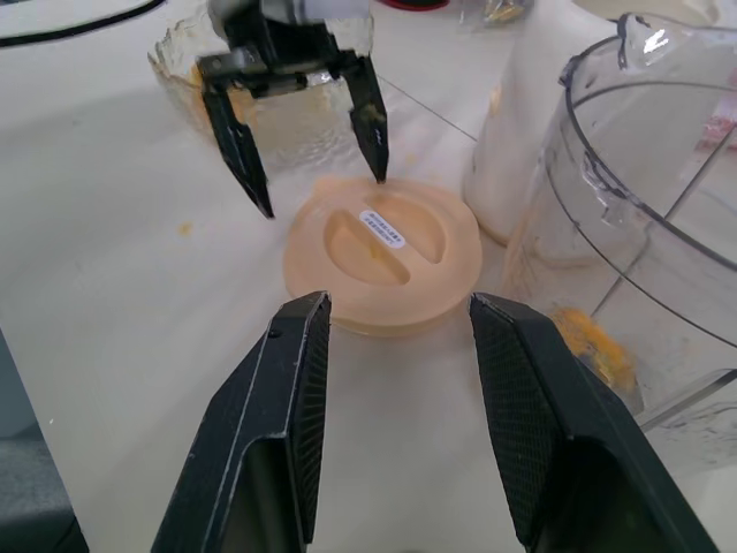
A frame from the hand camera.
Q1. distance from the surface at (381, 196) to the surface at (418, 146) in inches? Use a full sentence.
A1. distance from the surface at (381, 196) to the surface at (418, 146) is roughly 4.1 inches

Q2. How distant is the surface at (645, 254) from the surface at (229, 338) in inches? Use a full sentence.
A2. Measured in 3D, the distance from the surface at (229, 338) to the surface at (645, 254) is 8.9 inches.

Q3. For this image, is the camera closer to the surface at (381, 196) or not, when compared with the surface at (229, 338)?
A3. No.

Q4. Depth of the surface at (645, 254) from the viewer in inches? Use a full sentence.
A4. The camera depth at the surface at (645, 254) is 4.2 inches.

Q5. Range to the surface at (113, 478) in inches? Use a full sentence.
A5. From the viewpoint of this photo, the surface at (113, 478) is 8.9 inches away.

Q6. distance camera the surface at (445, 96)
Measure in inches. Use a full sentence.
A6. From the viewpoint of this photo, the surface at (445, 96) is 17.7 inches away.

